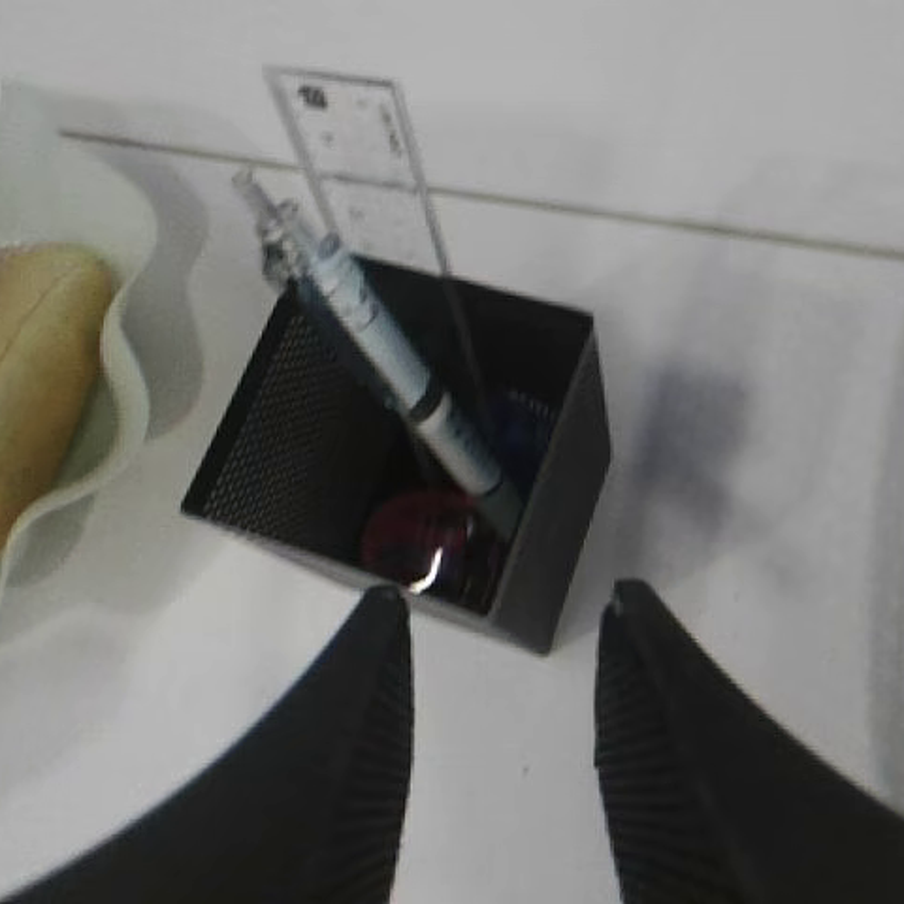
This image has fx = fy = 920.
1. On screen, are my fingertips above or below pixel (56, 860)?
above
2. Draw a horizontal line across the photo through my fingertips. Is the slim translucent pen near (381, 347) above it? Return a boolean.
true
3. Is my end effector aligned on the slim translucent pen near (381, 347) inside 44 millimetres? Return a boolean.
true
